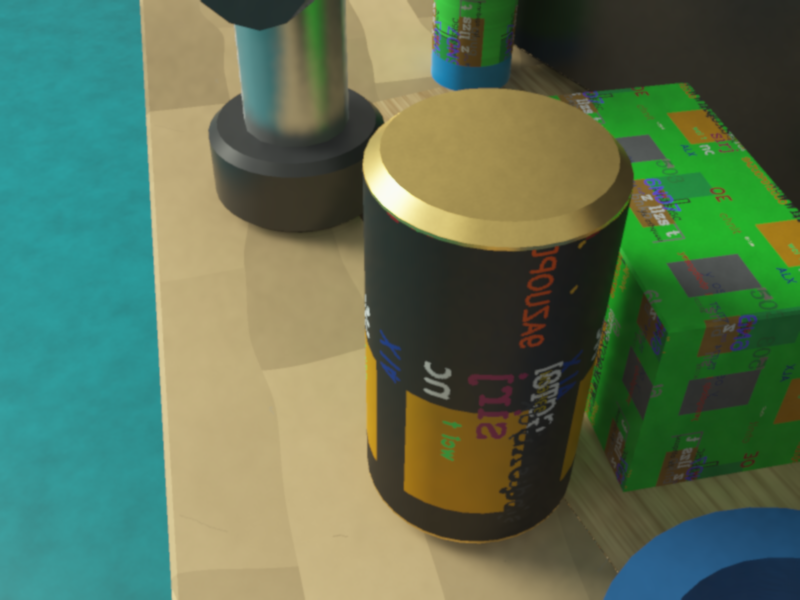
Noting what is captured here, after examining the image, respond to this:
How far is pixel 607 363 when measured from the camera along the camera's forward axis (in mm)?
302

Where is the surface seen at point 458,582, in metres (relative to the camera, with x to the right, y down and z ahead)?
(0.017, 0.083, 0.280)

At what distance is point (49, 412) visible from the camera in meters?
1.288

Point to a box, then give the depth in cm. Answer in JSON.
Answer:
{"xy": [695, 300], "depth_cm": 26.5}

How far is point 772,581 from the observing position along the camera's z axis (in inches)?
9.43

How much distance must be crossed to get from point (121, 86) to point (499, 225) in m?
1.870

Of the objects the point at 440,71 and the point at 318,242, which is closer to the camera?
the point at 318,242

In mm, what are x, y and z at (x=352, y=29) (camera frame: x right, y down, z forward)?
(-27, -154, 542)

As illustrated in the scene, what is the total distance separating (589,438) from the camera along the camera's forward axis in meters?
0.321

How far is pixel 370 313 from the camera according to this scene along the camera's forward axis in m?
0.253

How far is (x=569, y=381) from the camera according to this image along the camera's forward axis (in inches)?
9.79

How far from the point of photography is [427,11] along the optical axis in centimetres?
56.0

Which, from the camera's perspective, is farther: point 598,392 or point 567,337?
point 598,392

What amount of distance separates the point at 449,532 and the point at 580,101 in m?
0.162

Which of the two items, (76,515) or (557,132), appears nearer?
(557,132)

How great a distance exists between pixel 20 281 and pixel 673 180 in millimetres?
1361

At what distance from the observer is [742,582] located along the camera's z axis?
0.783 feet

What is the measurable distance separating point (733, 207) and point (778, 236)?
0.017m
